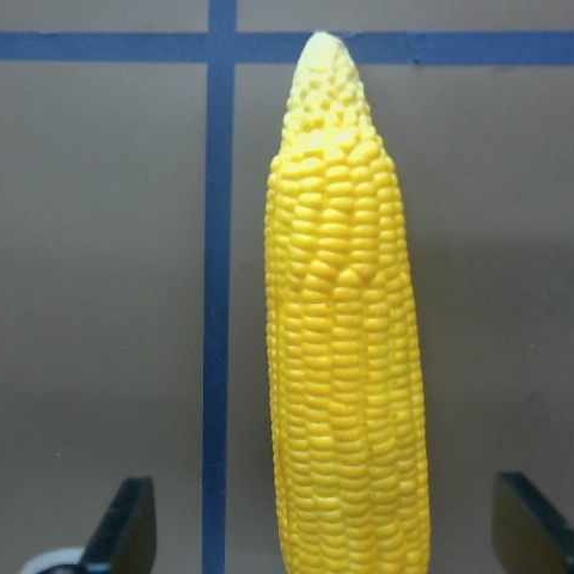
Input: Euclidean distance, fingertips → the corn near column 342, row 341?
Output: 4.4 centimetres away.
